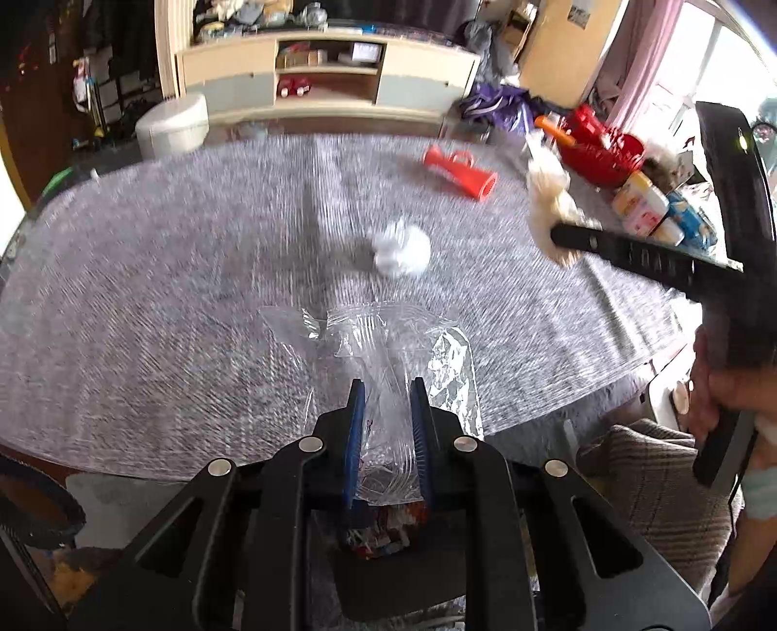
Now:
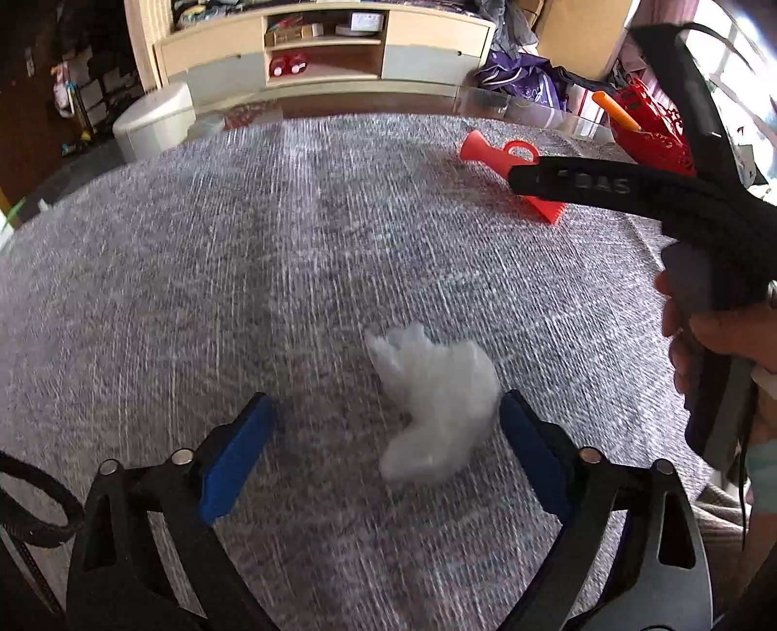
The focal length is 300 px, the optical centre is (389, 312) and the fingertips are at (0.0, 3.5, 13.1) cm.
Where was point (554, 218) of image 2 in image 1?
[481, 197]
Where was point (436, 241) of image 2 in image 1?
[405, 202]
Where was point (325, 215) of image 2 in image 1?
[345, 188]
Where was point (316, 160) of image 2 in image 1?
[337, 160]
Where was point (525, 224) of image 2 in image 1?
[460, 199]
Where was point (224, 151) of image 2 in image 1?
[276, 149]
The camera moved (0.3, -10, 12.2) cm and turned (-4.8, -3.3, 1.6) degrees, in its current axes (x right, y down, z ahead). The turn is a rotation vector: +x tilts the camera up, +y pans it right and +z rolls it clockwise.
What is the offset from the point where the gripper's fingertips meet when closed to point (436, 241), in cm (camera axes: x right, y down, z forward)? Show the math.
In image 1: (405, 202)
Lens distortion: too large to triangulate
Depth ≈ 16.7 cm
Right of the camera ≈ 2.7 cm
Down from the camera ≈ -4.1 cm
From the fingertips = (right, down, depth) - fingertips = (2.7, -4.1, 16.7) - (0.0, 3.5, 13.1) = (2.7, -7.6, 3.6) cm
Is that point where the fingertips would close? no
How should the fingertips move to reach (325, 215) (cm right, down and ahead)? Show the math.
In image 1: (345, 188)
Lens distortion: too large to triangulate
Depth ≈ 16.7 cm
Right of the camera ≈ -3.8 cm
Down from the camera ≈ -5.7 cm
From the fingertips = (right, down, depth) - fingertips = (-3.8, -5.7, 16.7) - (0.0, 3.5, 13.1) = (-3.8, -9.2, 3.6) cm
Is that point where the fingertips would close? no
